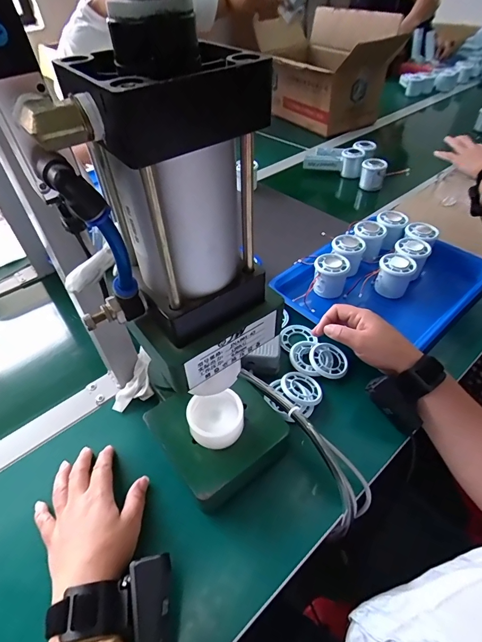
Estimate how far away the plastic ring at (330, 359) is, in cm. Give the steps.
Edge pixels: (309, 361), (347, 361)
Real size ≈ 5.4 cm
Size in the image = 347 − 309 = 38 px
Focal length ≈ 360 px
Depth = focal length × real size ÷ size in the image = 360 × 5.4 ÷ 38 = 51.2 cm
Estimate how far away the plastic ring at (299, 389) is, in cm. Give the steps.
Edge pixels: (280, 381), (322, 397)
Real size ≈ 6.0 cm
Size in the image = √((322 − 280)² + (397 − 381)²) = 45 px
Depth = focal length × real size ÷ size in the image = 360 × 6.0 ÷ 45 = 48.0 cm
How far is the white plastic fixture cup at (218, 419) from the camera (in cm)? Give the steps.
Edge pixels: (221, 391), (221, 449)
Real size ≈ 6.4 cm
Size in the image = 449 − 391 = 58 px
Depth = focal length × real size ÷ size in the image = 360 × 6.4 ÷ 58 = 39.7 cm
